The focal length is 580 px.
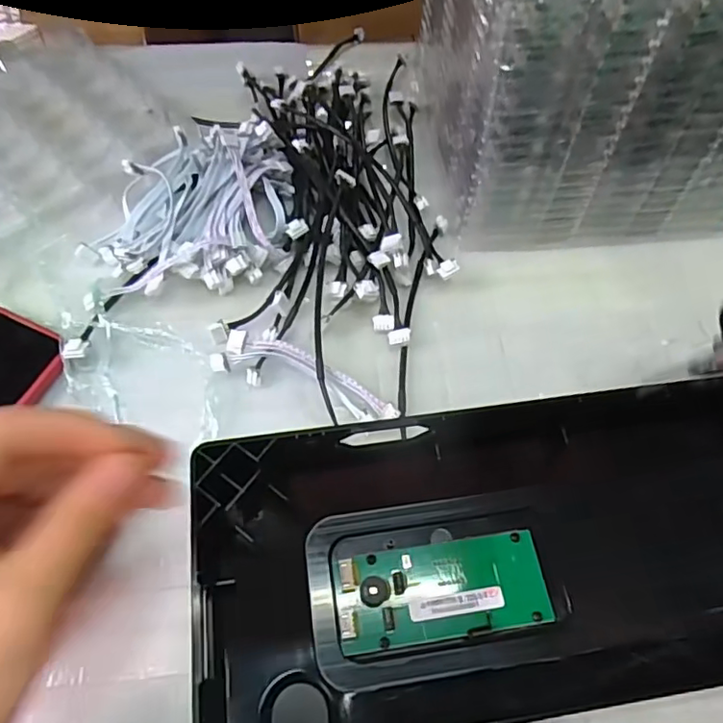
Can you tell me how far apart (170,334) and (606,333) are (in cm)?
28.5

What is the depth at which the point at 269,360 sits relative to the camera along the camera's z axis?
366 mm

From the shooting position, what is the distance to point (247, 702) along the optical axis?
269 millimetres

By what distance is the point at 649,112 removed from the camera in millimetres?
366

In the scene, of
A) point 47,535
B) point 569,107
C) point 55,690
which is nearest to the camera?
point 47,535

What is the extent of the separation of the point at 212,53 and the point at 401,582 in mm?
461

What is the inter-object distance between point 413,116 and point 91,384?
0.34 m

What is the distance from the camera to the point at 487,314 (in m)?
0.40

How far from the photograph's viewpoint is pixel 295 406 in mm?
362

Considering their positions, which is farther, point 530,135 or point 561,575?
point 530,135

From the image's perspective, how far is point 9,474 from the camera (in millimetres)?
193

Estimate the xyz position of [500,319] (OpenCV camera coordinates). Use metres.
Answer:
(0.095, -0.028, 0.397)

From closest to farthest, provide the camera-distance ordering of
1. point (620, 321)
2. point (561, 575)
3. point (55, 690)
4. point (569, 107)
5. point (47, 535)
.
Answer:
point (47, 535) → point (55, 690) → point (561, 575) → point (569, 107) → point (620, 321)

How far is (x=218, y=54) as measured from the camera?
0.51 m

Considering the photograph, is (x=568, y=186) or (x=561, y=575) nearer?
(x=561, y=575)

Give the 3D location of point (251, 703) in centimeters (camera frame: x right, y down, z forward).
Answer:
(-5.1, 15.8, 26.9)

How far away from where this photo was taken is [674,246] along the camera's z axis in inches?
17.66

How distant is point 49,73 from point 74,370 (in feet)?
0.93

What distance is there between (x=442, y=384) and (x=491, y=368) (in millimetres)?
35

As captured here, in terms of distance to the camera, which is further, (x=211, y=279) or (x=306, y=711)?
(x=211, y=279)

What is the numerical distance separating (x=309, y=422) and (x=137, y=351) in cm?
11.9

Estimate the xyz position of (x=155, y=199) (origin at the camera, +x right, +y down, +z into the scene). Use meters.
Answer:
(-0.146, -0.115, 0.414)

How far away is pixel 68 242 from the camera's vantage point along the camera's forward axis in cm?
40.6
